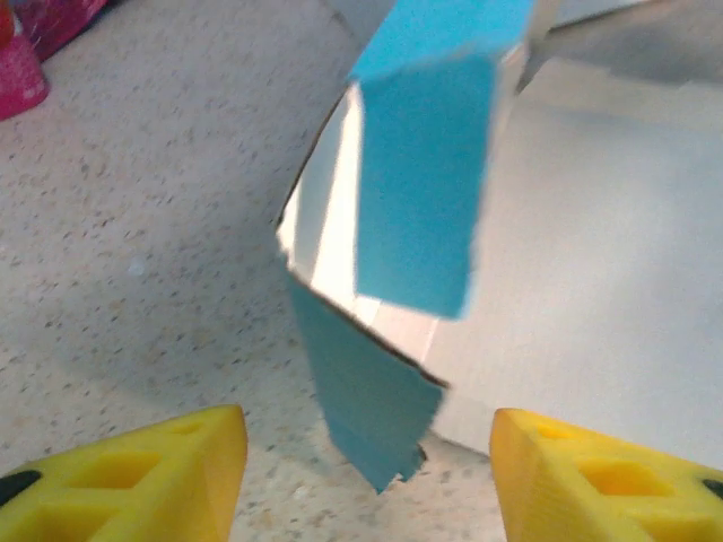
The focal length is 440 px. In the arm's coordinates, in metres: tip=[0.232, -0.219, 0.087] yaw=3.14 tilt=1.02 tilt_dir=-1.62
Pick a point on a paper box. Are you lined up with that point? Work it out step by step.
Paper box: at (377, 228)
Where the gripper would land if lowered straight down: (352, 475)
Error right in the picture ≈ -0.001 m
Error up in the picture ≈ 0.023 m
Picture right, in the arm's axes = (cos(yaw), sin(yaw)) = (cos(3.14), sin(3.14)) = (-1.000, 0.002)
Picture up, in the arm's axes = (-sin(yaw), cos(yaw)) = (-0.002, -1.000)
Move = error right × picture right + error up × picture up = -0.001 × (-1.000, 0.002) + 0.023 × (-0.002, -1.000) = (0.001, -0.023) m
Target = tip + move = (0.232, -0.219) + (0.001, -0.023) = (0.233, -0.242) m
Length of the move = √(0.001² + (-0.023)²) = 0.023 m
Lined up (within 0.02 m)? 0.023 ≥ 0.02, so no
